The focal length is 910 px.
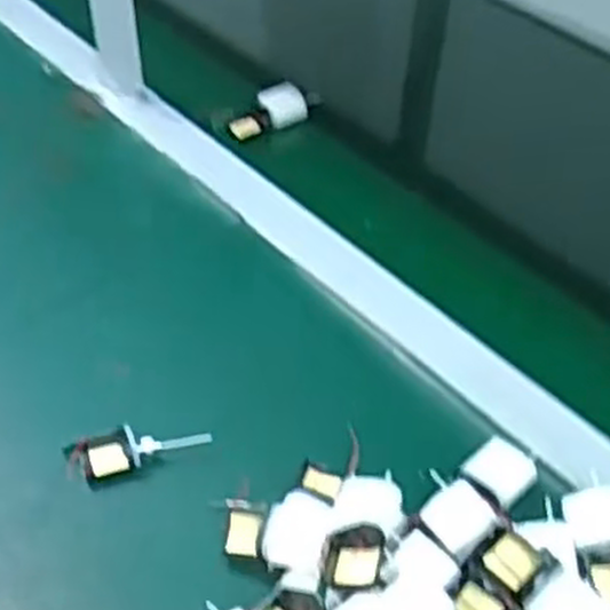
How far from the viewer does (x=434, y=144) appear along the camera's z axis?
131.8 cm

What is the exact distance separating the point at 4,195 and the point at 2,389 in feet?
0.836

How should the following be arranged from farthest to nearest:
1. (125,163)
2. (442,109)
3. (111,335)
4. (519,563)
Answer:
(442,109) > (125,163) > (111,335) > (519,563)

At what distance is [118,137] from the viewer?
916 mm

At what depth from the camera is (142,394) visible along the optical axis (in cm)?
68.6

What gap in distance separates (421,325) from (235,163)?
259 millimetres

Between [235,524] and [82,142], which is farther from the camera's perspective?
[82,142]

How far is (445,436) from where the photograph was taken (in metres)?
0.641

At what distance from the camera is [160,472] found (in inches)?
24.95

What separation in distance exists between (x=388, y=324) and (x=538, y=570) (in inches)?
9.51

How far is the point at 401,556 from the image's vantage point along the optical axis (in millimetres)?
550

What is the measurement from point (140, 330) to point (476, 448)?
11.29 inches

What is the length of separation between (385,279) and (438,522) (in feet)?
0.826

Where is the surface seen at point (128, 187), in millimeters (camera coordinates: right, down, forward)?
(-166, -107, 870)

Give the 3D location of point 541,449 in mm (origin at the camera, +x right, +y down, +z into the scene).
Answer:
(164, 103, 654)

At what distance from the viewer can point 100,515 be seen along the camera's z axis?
2.006ft

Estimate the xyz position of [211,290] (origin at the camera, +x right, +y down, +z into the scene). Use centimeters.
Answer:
(-7.9, -1.1, 76.7)

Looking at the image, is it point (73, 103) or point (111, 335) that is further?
point (73, 103)

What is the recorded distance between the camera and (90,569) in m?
0.580

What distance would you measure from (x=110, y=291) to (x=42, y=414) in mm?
150

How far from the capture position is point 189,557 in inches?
22.94

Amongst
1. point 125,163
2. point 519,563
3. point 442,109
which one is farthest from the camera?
point 442,109

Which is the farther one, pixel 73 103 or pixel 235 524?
pixel 73 103
